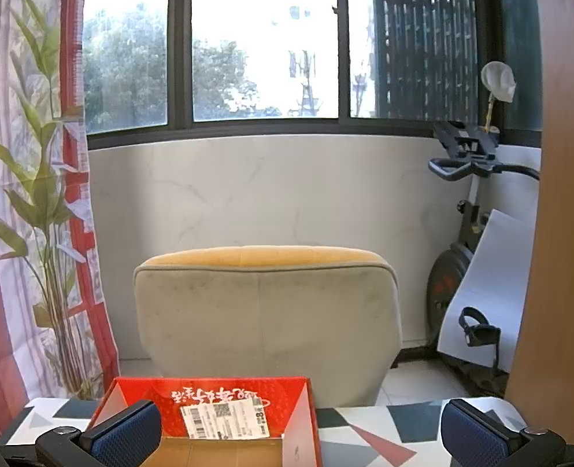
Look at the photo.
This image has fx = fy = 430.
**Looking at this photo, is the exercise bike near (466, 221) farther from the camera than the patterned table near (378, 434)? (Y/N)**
Y

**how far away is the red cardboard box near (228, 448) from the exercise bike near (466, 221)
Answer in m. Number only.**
1.298

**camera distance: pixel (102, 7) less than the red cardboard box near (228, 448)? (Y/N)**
N

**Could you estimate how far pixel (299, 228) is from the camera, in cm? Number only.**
192.5

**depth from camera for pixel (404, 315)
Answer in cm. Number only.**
199.6

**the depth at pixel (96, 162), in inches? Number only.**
71.0

